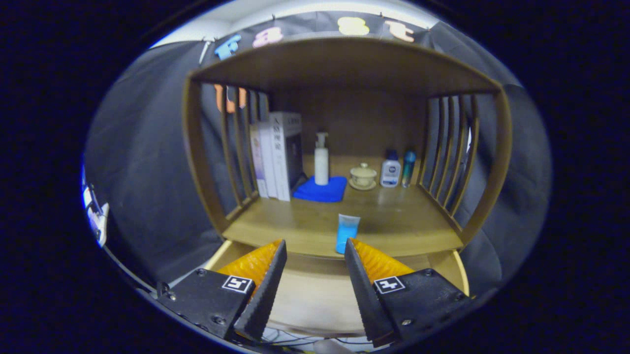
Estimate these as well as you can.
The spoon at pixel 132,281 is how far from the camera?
There isn't a spoon in this view.
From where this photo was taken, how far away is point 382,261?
The depth is 96 mm.
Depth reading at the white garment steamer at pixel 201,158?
There isn't a white garment steamer in this view.
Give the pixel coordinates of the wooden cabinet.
344,64
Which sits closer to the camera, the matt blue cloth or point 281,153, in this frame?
That's point 281,153.
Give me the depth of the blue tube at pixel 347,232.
270 mm, roughly.
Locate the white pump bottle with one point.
321,160
